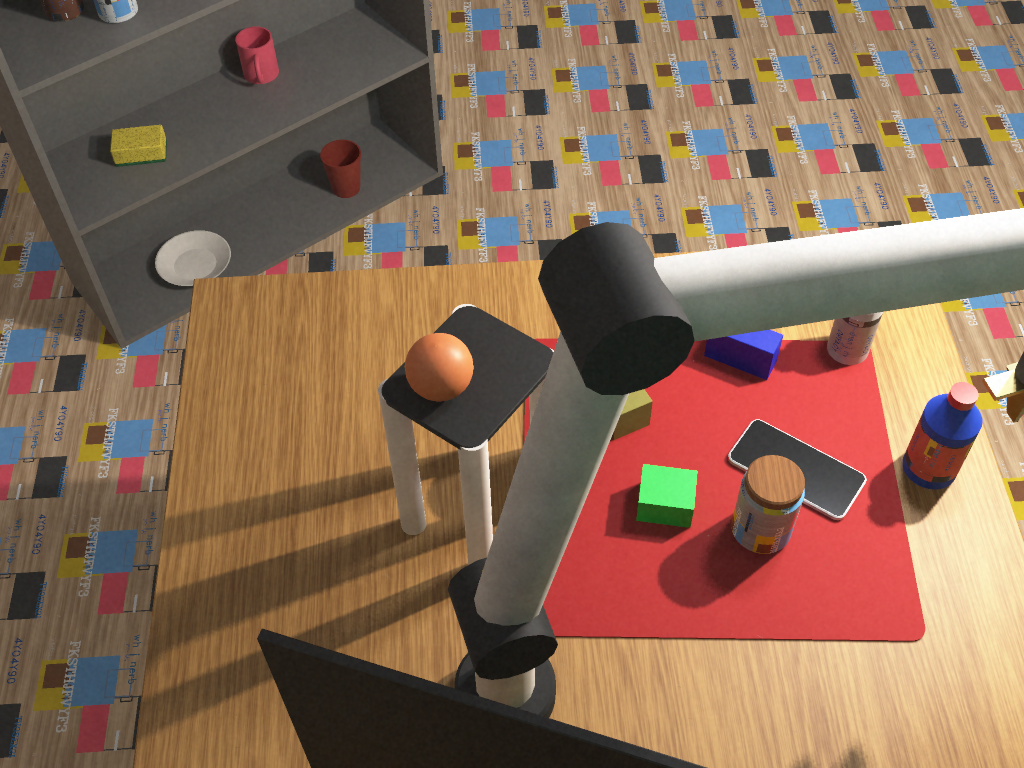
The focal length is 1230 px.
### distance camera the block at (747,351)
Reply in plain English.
About 1.54 metres from the camera.

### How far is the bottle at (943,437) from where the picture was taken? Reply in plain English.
Looks like 1.38 metres.

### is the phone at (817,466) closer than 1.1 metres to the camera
Nope.

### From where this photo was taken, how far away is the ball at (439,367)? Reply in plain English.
Looks like 1.17 metres.

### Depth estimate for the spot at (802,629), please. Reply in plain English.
It's 1.35 metres away.

